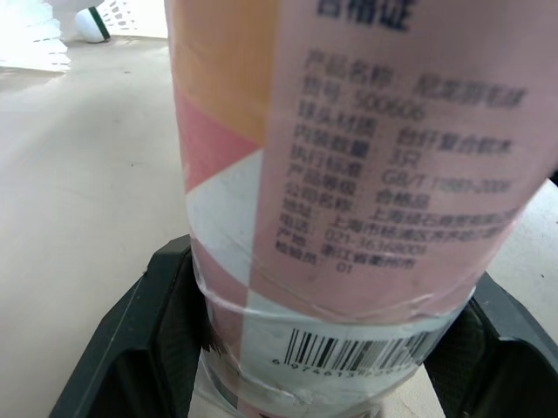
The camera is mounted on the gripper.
Operator: I need to know: is the spot at pixel x=422, y=316 nearer the camera than the spot at pixel x=92, y=37 is?
Robot: Yep.
Operator: Estimate the real-world distance between the spot at pixel x=471, y=342 and the spot at pixel x=416, y=351. Tell me briefly.
Robot: Around 0.011 metres, point to point.
Operator: what is distance between the spot at pixel x=422, y=316 and the spot at pixel x=441, y=392
Answer in a sentence.
Robot: The distance is about 0.028 metres.
